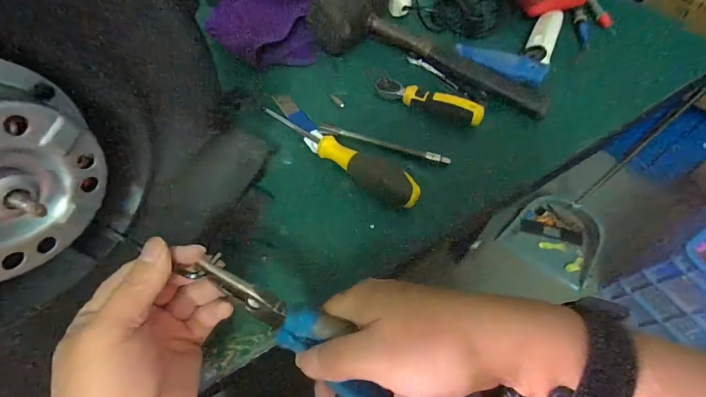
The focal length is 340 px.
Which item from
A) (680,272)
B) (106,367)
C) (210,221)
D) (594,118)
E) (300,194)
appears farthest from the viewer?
(594,118)

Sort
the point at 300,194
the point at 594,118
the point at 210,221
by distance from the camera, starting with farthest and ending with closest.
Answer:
the point at 594,118, the point at 300,194, the point at 210,221

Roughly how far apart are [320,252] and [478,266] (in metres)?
0.888

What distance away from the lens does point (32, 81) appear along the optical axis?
0.178 metres

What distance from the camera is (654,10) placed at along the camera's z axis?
0.981 m

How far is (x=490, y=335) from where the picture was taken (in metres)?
0.156

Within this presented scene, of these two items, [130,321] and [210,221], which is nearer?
[130,321]

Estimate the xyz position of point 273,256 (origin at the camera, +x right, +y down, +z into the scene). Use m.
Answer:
(-0.071, 0.052, 0.305)

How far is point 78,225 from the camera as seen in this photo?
0.653ft

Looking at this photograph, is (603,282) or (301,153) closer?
(301,153)

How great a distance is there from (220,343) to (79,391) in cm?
11.6

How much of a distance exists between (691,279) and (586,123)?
0.557 metres

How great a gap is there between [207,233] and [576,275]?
1.198 metres

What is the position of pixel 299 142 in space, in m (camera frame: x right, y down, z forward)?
(-0.058, -0.060, 0.368)

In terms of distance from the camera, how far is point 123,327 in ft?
0.579

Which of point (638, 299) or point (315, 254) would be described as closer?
point (315, 254)

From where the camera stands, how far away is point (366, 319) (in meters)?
0.178

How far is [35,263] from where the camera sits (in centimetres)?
18.7

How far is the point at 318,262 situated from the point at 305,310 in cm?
10.7

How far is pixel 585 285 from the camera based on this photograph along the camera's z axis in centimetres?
109.3

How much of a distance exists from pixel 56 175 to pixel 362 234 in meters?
0.219

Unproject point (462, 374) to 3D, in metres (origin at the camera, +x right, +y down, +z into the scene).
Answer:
(0.049, 0.079, 0.153)

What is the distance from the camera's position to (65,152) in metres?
0.178
